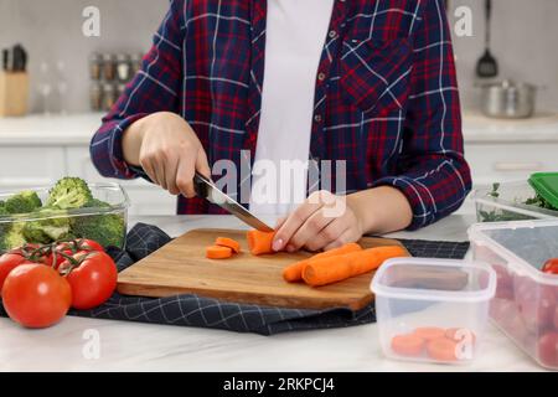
Query: Which is nearer to us in this shot, the transparent container with carrot at pixel <433, 308> or the peeled carrot at pixel <349, 264>?
A. the peeled carrot
B. the transparent container with carrot
Result: B. the transparent container with carrot
Query: For the log: distance between the peeled carrot at pixel <349, 264> and the transparent container with carrot at pixel <433, 308>?
A. 0.26 meters
B. 0.12 meters
C. 0.03 meters
D. 0.06 meters
Result: A. 0.26 meters
Query: What's the depth of the kitchen knife in this frame?
A. 4.26 meters
B. 1.21 meters
C. 1.84 meters
D. 2.80 meters
Result: C. 1.84 meters
Query: how far away is the surface at <349, 287> from the camera in this shot
A. 0.86 meters
B. 1.68 meters
C. 0.44 meters
Result: B. 1.68 meters
Query: Compared with the surface at <398, 226>, is the surface at <117, 318> closer to the camera?
A. Yes
B. No
Result: A. Yes
Query: How far off is the surface at <156, 139> from whoever took this picture?
A. 3.46 meters
B. 1.90 meters
Result: B. 1.90 meters
Query: I need the actual distance from the kitchen knife at pixel <226, 202> to the surface at <117, 318>, not the on-screen one.
A. 0.15 meters
B. 0.30 meters
Result: B. 0.30 meters
